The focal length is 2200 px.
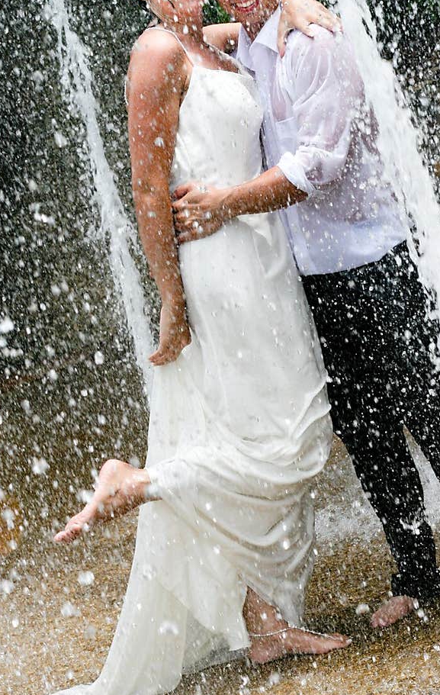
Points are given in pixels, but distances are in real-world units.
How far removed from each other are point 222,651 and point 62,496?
3824 millimetres

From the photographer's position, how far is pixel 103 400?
12425mm

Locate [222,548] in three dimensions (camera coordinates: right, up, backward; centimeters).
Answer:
(1, -48, -521)

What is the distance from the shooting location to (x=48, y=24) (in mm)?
14802

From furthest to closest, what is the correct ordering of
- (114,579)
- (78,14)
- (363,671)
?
(78,14)
(114,579)
(363,671)

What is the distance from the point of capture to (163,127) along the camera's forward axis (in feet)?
16.8

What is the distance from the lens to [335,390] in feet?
18.3

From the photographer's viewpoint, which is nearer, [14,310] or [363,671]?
[363,671]

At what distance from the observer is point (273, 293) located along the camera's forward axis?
533 centimetres

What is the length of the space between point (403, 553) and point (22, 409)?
709 centimetres

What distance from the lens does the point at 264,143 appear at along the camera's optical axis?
5.53 meters

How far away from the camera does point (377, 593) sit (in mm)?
5981

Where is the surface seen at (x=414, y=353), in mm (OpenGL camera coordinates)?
(473, -15, -5339)

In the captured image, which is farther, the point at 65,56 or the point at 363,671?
the point at 65,56

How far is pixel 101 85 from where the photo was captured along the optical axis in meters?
14.8

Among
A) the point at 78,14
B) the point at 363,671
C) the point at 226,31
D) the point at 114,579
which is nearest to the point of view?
the point at 363,671

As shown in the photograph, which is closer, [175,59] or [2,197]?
[175,59]

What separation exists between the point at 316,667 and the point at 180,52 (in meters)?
1.48

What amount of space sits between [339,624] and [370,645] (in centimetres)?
38

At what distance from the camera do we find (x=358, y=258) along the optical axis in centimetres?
533

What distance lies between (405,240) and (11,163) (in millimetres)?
9917

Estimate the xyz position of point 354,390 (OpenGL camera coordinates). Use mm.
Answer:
(340, -108, -5533)

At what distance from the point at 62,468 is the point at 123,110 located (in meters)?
5.04
